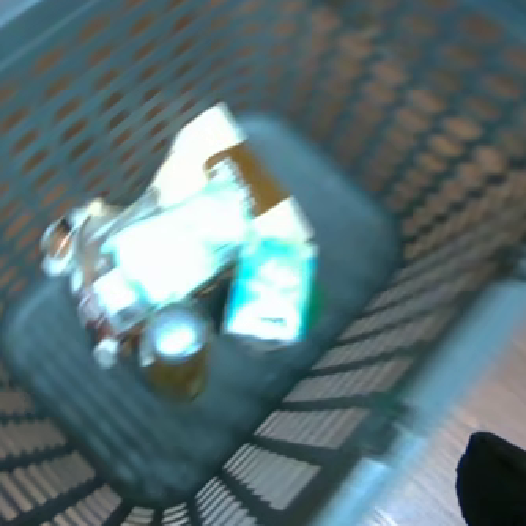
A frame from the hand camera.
<question>Is the green packet positioned less than 0.1 m from the arm's fingertips?</question>
<answer>no</answer>
